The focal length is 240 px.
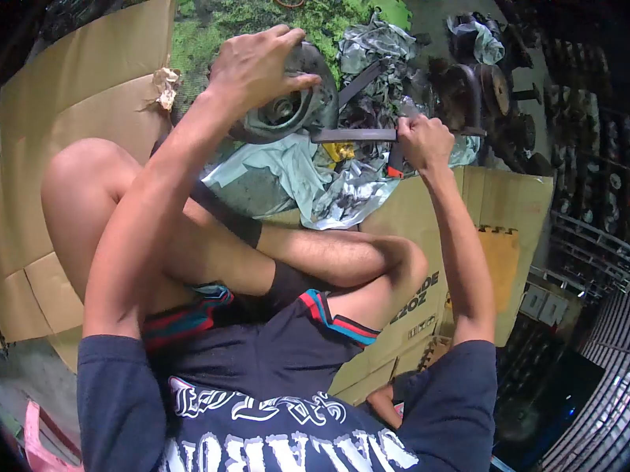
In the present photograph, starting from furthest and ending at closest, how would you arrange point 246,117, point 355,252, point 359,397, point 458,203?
point 359,397 → point 355,252 → point 458,203 → point 246,117

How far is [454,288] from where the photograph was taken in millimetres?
331

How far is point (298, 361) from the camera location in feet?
1.256

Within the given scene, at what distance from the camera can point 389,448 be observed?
0.189 meters

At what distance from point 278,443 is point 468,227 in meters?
0.381

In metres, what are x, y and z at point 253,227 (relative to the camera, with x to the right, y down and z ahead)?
(-0.108, -0.015, 0.418)

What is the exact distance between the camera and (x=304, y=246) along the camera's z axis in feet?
1.438

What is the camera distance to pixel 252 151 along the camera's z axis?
0.405 meters

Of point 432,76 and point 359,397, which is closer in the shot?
point 432,76

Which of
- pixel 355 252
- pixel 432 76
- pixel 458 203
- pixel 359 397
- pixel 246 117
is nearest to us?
pixel 246 117

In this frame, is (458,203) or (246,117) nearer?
(246,117)

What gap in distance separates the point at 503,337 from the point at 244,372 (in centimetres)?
117.6

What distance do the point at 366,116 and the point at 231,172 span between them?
0.947ft

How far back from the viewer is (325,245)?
17.70 inches

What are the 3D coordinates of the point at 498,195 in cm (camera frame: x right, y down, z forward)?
(65.7, -15.1, 68.1)

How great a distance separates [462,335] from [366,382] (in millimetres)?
736

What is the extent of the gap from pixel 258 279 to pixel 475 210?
2.512 ft

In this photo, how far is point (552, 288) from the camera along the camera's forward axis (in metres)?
1.401

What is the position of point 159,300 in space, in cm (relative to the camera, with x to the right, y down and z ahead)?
(-19.0, 7.6, 24.2)

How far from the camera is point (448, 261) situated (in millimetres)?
341

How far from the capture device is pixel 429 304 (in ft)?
2.875

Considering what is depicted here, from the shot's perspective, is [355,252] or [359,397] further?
[359,397]

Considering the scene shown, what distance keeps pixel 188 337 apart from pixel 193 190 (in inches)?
8.83
